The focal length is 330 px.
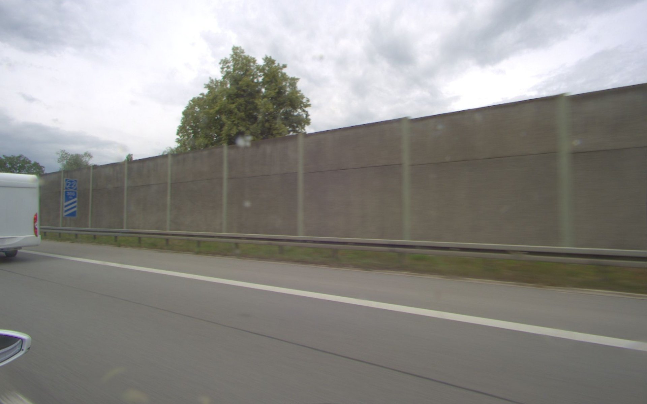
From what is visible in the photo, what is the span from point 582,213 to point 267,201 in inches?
389

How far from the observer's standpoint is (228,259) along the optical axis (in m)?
10.4

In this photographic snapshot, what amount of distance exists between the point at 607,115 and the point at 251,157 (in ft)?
37.1

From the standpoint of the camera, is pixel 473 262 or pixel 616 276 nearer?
pixel 616 276

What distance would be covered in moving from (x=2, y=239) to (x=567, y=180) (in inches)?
583

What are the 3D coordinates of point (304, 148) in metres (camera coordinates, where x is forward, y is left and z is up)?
(12.24, 0.71, 2.12)

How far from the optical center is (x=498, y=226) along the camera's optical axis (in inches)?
348

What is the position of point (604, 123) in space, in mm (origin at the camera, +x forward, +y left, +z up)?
(7806, -6627, 1921)

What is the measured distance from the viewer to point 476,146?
30.2 ft

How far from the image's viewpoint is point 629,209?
7496 millimetres

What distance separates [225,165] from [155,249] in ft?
14.3

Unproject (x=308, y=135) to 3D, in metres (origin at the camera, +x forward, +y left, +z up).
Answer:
(12.15, 0.55, 2.57)

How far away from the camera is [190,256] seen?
36.1 ft

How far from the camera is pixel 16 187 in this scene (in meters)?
9.23

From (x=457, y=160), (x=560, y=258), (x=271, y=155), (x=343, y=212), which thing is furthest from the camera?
(x=271, y=155)

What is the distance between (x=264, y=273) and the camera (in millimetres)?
7926

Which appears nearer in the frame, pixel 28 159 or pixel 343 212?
pixel 343 212

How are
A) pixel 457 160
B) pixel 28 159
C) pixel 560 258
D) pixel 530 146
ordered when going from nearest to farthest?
pixel 560 258 < pixel 530 146 < pixel 457 160 < pixel 28 159

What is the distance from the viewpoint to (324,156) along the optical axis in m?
11.8

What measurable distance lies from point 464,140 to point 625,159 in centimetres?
352

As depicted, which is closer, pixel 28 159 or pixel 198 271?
pixel 198 271

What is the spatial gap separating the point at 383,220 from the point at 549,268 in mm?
4503

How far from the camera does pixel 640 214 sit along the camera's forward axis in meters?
7.42
